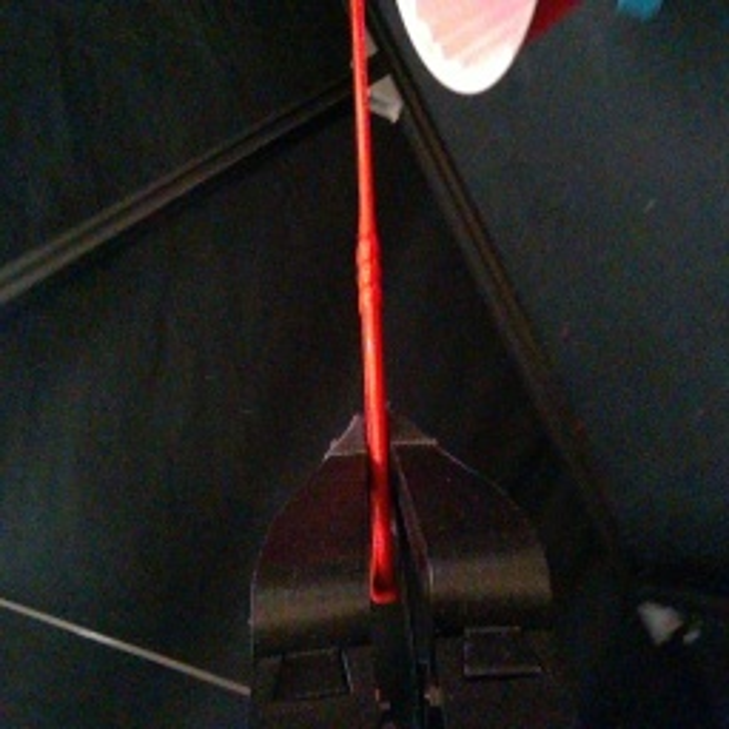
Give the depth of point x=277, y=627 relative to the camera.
71 mm
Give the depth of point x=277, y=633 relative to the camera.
71 mm
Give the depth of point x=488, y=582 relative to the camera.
73 mm
